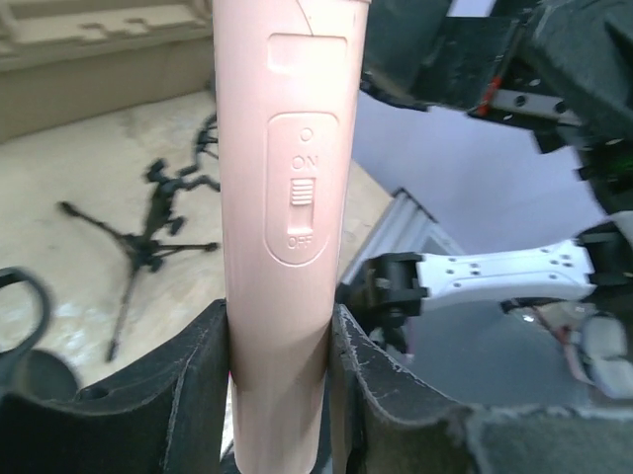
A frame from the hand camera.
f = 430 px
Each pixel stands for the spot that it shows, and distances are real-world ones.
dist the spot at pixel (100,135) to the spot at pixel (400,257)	43.3 cm.
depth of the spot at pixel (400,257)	53.3 cm.
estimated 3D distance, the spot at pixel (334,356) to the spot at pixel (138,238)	39.0 cm.
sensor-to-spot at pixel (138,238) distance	44.5 cm.
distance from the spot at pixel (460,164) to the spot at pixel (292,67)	72.9 cm.
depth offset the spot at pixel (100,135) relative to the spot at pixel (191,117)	-9.4 cm.
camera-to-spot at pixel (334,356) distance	10.8 cm.
